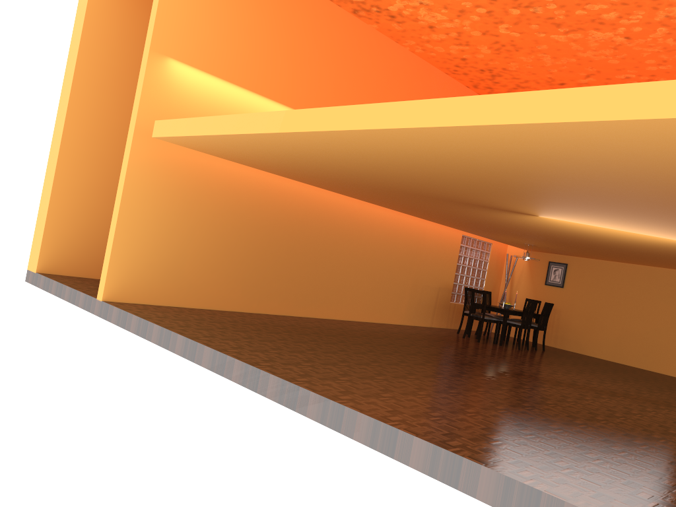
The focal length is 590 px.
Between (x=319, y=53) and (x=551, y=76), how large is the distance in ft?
12.1

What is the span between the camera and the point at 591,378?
23.5 feet

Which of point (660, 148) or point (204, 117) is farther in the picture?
point (204, 117)

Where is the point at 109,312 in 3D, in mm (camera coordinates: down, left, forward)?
(594, 2300, 5887)

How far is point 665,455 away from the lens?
12.5 feet

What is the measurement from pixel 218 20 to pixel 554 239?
5419 millimetres

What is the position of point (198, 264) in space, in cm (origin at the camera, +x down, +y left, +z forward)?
(13, 162, 679)

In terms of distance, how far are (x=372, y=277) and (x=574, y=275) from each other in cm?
419

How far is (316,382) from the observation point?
405cm

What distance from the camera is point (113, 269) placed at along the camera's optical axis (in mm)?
6085

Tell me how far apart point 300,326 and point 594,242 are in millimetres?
4094

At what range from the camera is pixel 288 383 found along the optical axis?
3.91m

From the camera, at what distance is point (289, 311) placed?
25.8ft

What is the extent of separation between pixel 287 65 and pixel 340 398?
16.2ft

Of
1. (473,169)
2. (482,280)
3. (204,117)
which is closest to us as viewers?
(473,169)

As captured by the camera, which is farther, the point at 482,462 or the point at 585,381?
the point at 585,381

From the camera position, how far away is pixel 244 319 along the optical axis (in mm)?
6636

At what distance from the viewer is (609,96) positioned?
106 inches

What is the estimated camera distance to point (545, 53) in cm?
809

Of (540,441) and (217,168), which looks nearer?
(540,441)

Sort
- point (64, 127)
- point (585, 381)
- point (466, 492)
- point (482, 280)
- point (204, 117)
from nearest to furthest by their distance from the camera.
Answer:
point (466, 492) < point (204, 117) < point (585, 381) < point (64, 127) < point (482, 280)

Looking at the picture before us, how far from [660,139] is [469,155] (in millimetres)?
1313

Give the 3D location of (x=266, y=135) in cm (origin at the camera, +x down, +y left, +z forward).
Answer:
(-92, 56, 455)
